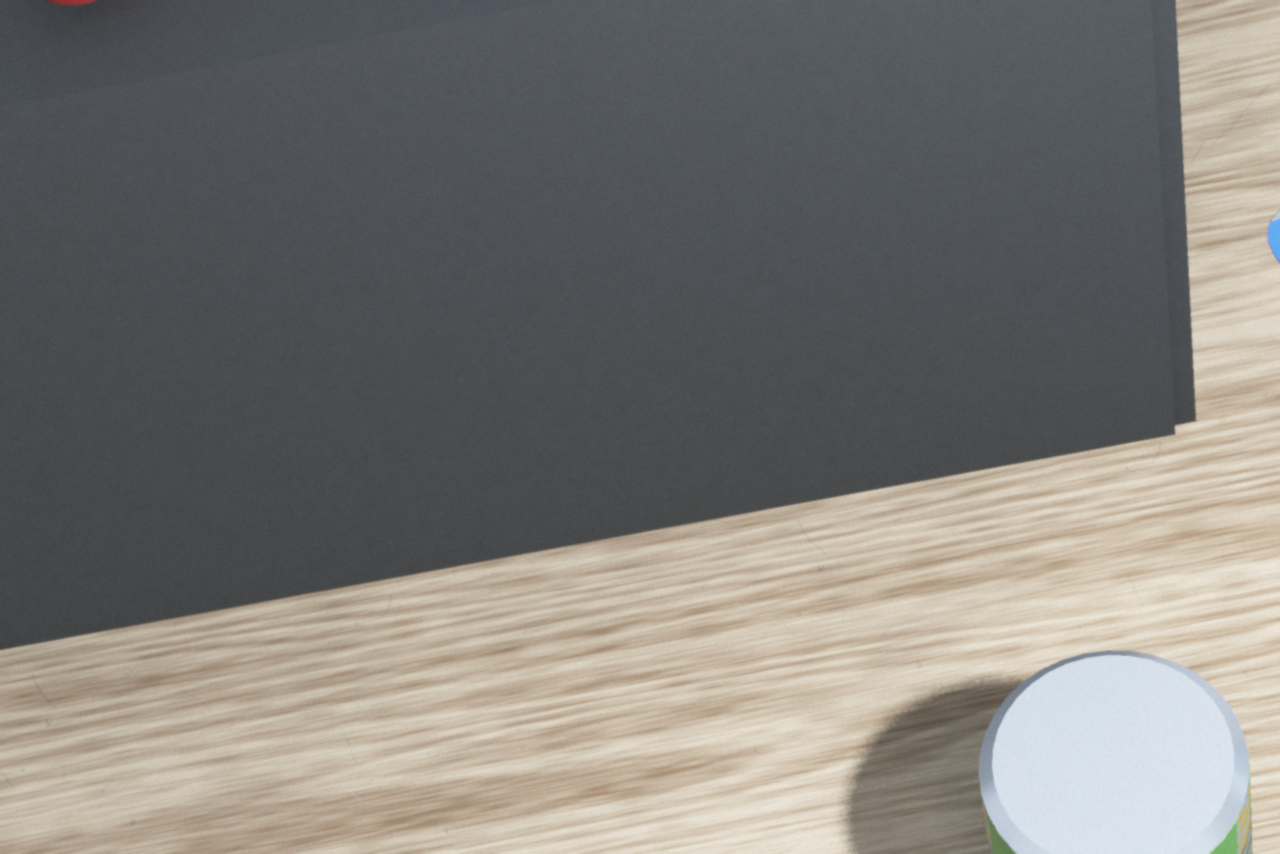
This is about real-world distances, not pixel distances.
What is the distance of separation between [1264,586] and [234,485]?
319 mm

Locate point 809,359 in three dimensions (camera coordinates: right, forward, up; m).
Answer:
(0.051, 1.282, 0.020)

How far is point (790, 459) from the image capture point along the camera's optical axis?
1.326m

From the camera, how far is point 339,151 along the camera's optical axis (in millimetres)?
1169

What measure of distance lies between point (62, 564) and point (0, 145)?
21.1 centimetres

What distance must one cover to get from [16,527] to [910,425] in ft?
0.914

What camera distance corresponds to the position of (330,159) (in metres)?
1.171

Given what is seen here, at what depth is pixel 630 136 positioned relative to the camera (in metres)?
1.180

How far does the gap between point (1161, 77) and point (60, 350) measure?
1.072 ft

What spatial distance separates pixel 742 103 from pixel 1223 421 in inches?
9.69

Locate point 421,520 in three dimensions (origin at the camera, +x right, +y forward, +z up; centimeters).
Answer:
(-6.9, 132.7, -2.9)

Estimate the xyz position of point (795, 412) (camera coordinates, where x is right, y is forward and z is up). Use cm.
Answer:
(4.8, 130.4, 0.4)

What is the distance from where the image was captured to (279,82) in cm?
114.1

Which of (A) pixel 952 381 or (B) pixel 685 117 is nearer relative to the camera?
(B) pixel 685 117

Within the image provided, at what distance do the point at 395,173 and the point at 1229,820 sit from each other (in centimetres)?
29.1

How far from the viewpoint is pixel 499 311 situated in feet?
4.070

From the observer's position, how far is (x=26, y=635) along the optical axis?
135.3 centimetres

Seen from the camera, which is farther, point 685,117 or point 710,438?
point 710,438

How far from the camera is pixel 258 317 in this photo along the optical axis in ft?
4.029

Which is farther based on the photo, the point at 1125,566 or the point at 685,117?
the point at 1125,566

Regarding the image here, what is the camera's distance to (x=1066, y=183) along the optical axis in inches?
48.21
